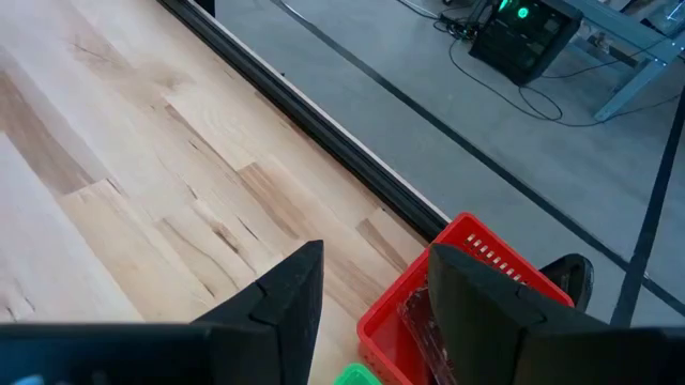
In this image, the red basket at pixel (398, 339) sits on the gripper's right.
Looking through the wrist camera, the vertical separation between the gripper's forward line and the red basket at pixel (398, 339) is 15.3 cm down.
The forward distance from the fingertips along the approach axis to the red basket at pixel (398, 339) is 12.5 cm.
